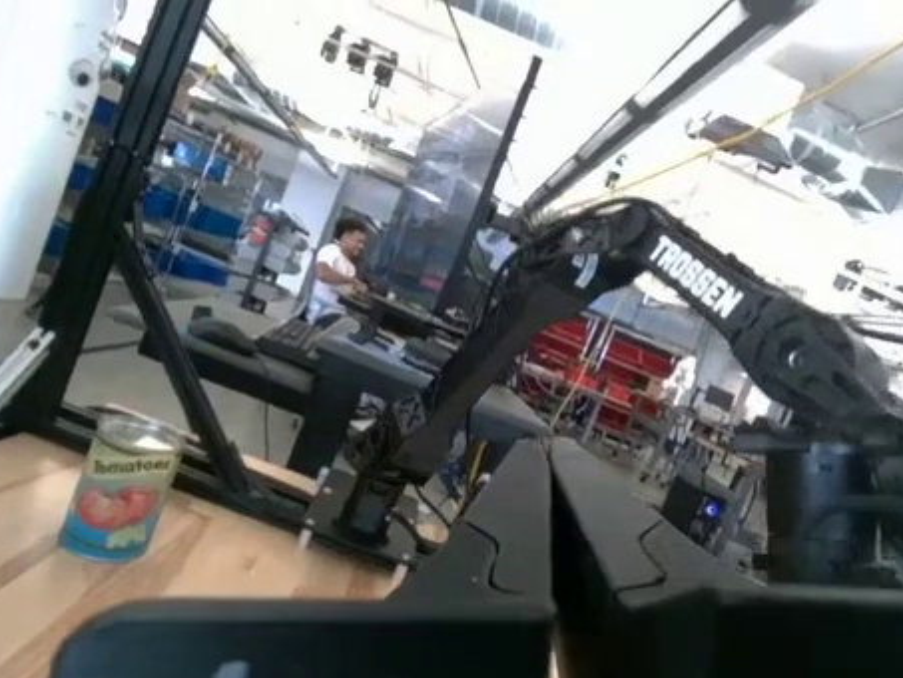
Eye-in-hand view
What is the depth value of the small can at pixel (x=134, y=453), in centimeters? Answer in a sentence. Looking through the camera, the small can at pixel (x=134, y=453) is about 50.1 centimeters away.
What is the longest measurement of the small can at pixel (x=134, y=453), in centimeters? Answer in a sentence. In the real world, the longest dimension of the small can at pixel (x=134, y=453) is about 11.3 centimeters.
